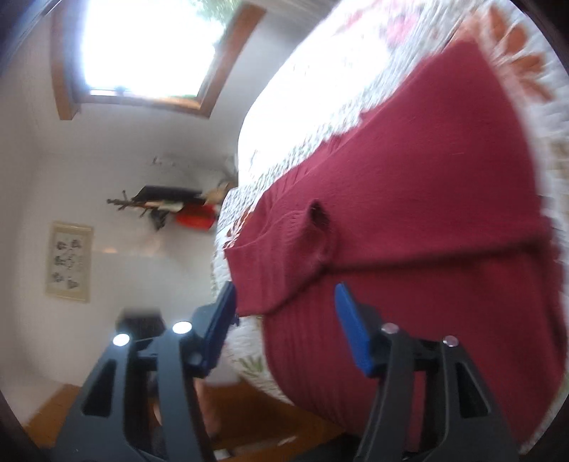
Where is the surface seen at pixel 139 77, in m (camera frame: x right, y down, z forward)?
(-1.425, -1.516, 1.343)

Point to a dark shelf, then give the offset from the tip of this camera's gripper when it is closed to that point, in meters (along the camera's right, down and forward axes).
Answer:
[167,194], offset (-1.223, -0.439, 1.853)

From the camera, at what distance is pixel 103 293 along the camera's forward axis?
176.5 centimetres

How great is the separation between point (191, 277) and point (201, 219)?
0.700 m

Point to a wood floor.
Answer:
(53, 412)

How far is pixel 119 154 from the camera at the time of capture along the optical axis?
203.7 centimetres

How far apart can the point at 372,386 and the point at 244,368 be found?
446 mm

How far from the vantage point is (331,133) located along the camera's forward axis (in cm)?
36.4

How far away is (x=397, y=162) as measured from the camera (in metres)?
0.166

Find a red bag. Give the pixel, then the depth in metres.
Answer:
(195, 220), 2.354 metres

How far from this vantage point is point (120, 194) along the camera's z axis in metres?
2.026

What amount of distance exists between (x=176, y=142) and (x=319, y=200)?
8.749ft

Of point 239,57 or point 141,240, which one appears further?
point 141,240

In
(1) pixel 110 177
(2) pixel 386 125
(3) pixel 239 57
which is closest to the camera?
(2) pixel 386 125

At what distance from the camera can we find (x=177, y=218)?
2.253m

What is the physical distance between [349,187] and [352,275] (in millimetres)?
88

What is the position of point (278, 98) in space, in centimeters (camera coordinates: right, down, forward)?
(-3.7, -66.9, 94.1)

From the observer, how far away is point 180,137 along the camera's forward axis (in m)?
2.204

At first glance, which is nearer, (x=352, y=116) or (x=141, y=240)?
(x=352, y=116)

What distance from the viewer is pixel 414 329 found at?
0.139 meters
